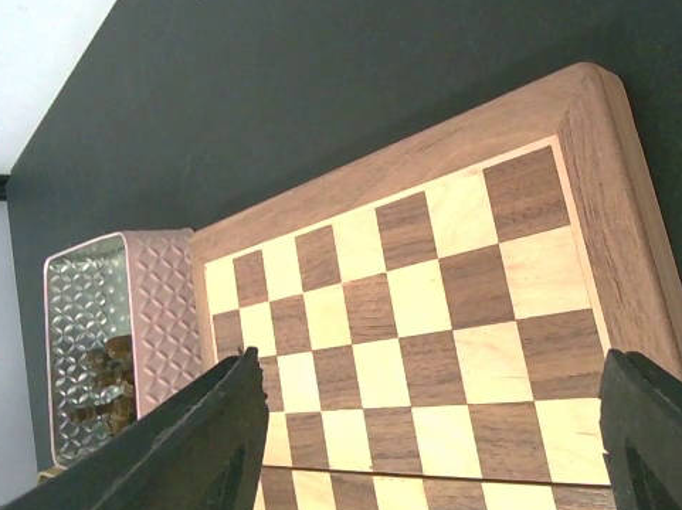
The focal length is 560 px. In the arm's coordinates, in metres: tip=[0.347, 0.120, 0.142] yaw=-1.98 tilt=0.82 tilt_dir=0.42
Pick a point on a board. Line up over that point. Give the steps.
Board: pixel (433, 298)
Going straight down, the gripper lands at: (640, 306)
Gap right in the picture ≈ -0.087 m
Gap up in the picture ≈ -0.004 m
Picture right, in the arm's axes = (cos(yaw), sin(yaw)) = (cos(-1.98), sin(-1.98)) = (-0.398, -0.917)
Picture up, in the arm's axes = (-sin(yaw), cos(yaw)) = (0.917, -0.398)
Move = gap right · picture right + gap up · picture up = -0.087 · (-0.398, -0.917) + (-0.004) · (0.917, -0.398) = (0.031, 0.081) m
New position = tip + move = (0.347, 0.120) + (0.031, 0.081) = (0.378, 0.201) m
Distance to move = √(0.031² + 0.081²) = 0.087 m
Lined up to begin with (within 0.02 m)? 0.087 ≥ 0.02, so no
